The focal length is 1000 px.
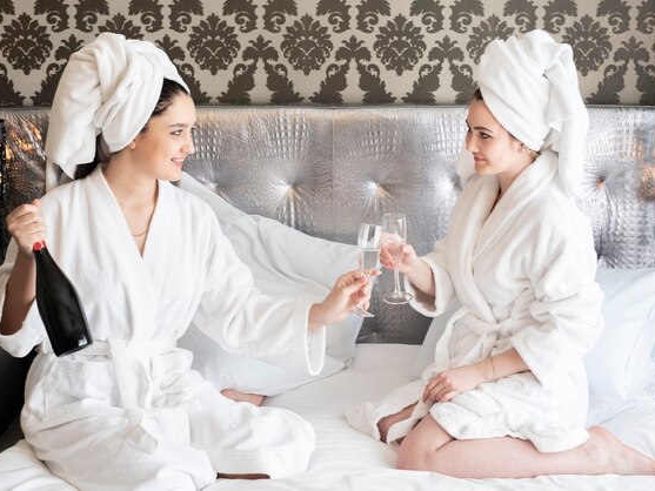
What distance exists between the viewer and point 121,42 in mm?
2466

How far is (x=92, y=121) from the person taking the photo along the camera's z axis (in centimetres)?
247

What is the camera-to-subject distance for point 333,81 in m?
3.48

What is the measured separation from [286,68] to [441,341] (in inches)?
48.4

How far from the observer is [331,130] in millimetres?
3326

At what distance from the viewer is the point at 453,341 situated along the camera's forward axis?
9.02 ft

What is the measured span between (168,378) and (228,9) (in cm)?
144

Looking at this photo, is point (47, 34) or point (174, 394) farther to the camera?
point (47, 34)

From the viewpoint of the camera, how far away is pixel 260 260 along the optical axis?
319cm

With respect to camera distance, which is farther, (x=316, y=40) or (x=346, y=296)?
(x=316, y=40)

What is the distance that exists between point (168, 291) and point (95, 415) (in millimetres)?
389

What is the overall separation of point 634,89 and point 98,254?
2022mm

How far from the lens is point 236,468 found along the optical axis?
2.38 m

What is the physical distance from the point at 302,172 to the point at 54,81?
0.92 m

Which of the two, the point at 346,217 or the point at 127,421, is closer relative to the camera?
the point at 127,421

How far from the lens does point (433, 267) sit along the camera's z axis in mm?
2776

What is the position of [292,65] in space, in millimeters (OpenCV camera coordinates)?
(-122, -625, 3470)

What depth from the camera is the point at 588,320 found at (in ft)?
8.16

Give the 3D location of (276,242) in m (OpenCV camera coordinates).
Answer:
(-0.16, -0.01, 3.21)

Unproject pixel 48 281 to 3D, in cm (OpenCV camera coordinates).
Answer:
(-64, 8, 231)

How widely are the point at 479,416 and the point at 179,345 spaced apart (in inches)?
38.2
